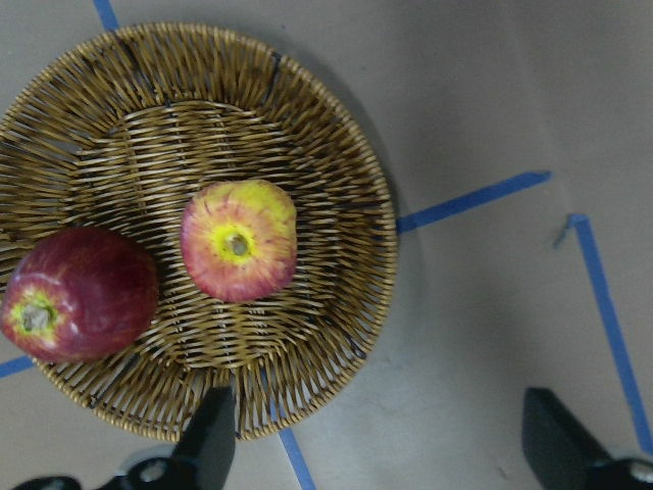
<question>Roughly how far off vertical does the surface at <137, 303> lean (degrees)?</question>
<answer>20°</answer>
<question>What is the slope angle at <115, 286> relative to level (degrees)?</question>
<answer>55°</answer>
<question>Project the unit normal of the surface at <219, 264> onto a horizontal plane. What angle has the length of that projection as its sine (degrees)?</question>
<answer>10°</answer>
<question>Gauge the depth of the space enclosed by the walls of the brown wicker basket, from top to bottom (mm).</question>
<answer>34 millimetres</answer>
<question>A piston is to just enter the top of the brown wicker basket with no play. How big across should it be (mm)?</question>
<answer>237 millimetres</answer>
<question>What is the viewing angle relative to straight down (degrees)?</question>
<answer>10°</answer>
